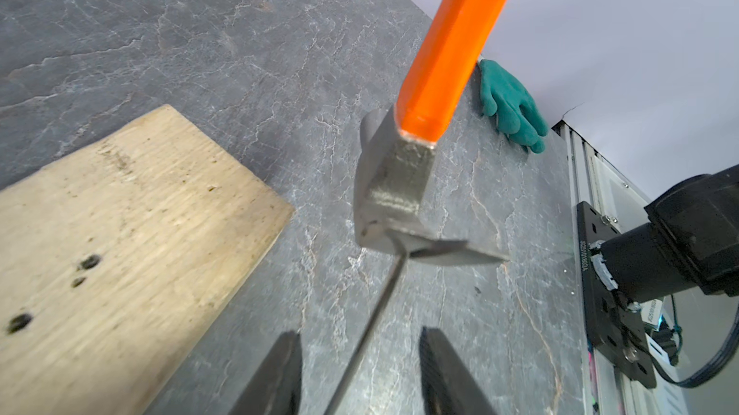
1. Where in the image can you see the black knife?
Not visible.
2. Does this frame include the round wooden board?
Nope.
3. How far does the hand need to go straight ahead to be even with the green glove?
32.7 centimetres.
